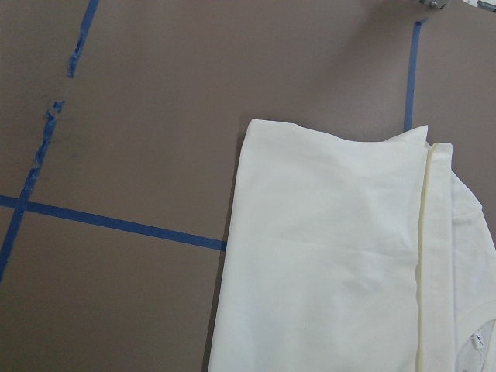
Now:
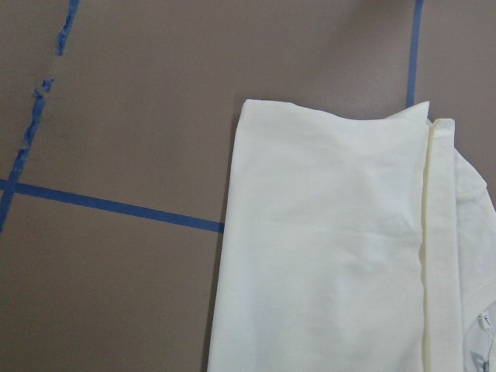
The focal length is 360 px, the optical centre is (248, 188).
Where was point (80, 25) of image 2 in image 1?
[90, 48]
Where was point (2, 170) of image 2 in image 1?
[14, 188]
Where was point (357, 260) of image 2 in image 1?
[355, 279]
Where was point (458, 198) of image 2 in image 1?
[454, 220]
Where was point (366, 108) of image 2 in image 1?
[365, 130]
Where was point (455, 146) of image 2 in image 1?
[452, 169]
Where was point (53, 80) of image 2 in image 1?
[64, 102]
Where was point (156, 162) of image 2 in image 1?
[162, 182]
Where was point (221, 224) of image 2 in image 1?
[223, 242]
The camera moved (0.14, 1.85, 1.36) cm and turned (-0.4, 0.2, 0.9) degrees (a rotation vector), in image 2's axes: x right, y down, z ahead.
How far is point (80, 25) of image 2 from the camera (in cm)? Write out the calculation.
In image 1: (90, 48)
Lens distortion: small
Corrected for the turn = (90, 48) rotated by (0.4, -0.2, -0.9) degrees = (86, 47)
Shift in y = 47 − 25 = 22 px
Pixels from centre = 47 − 188 = -141 px
Depth = (focal length × move down − pixels from centre × move ahead) / shift = (360 × 1.85 − (-141) × 1.36) / 22 = (666 − (-191.76)) / 22 = 857.76 / 22 = 39.0 cm
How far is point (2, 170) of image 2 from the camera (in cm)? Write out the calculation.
In image 1: (14, 188)
Lens distortion: small
Corrected for the turn = (14, 188) rotated by (0.4, -0.2, -0.9) degrees = (12, 189)
Shift in y = 189 − 170 = 19 px
Pixels from centre = 189 − 188 = 1 px
Depth = (focal length × move down − pixels from centre × move ahead) / shift = (360 × 1.85 − 1 × 1.36) / 19 = (666 − 1.36) / 19 = 664.64 / 19 = 35.0 cm
